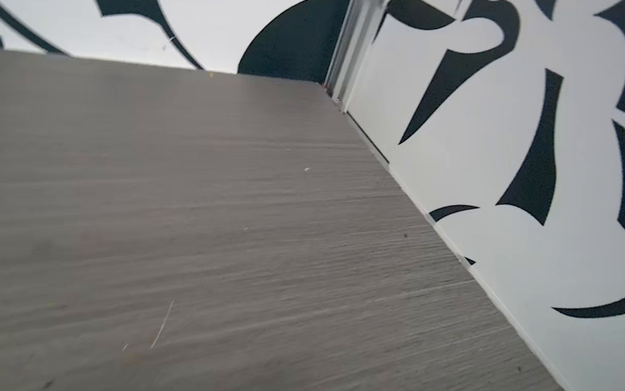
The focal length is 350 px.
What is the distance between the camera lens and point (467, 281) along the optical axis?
28.9 cm

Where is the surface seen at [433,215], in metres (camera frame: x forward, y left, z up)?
(0.414, -0.134, -0.023)

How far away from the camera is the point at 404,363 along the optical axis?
0.213 meters

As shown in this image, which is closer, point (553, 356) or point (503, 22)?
point (553, 356)

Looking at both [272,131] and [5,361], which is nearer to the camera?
[5,361]

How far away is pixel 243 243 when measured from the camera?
0.794 ft

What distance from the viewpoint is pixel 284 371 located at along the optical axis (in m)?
0.184

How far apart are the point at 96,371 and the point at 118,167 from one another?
0.501 ft

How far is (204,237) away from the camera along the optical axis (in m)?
0.234

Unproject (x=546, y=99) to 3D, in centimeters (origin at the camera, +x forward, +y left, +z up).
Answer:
(31.4, -18.8, 7.2)

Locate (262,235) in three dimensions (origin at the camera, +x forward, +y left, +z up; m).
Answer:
(0.254, 0.039, -0.028)

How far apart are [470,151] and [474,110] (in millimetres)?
38

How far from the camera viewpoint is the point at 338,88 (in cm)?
53.1

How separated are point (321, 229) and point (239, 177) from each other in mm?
82

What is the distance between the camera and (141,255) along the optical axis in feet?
0.679

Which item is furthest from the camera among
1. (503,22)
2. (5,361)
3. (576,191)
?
(503,22)

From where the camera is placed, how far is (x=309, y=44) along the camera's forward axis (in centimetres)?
50.5

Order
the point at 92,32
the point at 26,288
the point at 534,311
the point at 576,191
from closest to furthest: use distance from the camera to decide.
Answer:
the point at 26,288 → the point at 576,191 → the point at 534,311 → the point at 92,32

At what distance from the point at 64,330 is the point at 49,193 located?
0.102 metres

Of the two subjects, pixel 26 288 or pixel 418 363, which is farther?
pixel 418 363

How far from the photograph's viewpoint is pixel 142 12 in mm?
395

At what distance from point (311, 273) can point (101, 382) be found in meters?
0.138

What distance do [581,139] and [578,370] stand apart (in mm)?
168
